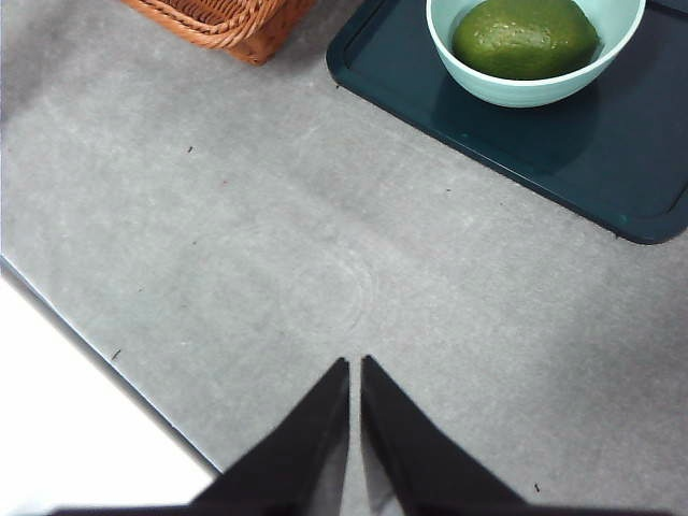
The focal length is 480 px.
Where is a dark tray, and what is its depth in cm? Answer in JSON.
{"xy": [603, 151], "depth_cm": 30.2}
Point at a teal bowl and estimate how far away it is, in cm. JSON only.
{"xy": [615, 18], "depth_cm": 28.4}
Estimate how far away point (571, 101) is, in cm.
31.7
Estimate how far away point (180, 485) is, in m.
0.29
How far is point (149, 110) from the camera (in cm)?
39.1
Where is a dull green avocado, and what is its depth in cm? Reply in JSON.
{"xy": [524, 40], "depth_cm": 28.2}
